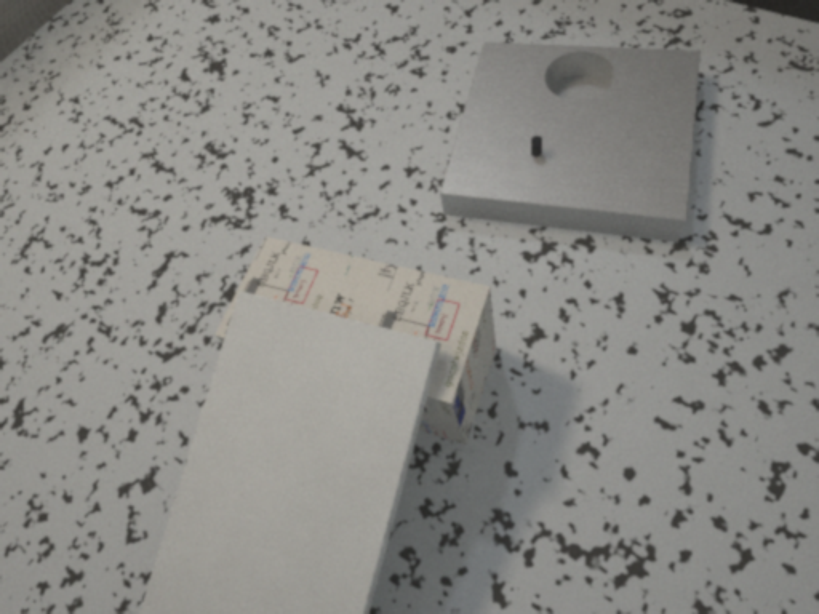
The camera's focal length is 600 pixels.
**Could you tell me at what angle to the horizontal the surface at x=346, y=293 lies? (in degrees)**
0°

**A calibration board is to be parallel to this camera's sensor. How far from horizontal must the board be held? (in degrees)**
29°

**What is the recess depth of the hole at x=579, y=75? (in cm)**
2 cm

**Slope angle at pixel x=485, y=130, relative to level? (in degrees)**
0°

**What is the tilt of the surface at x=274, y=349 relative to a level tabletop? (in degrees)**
17°

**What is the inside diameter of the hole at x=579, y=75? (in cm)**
4 cm

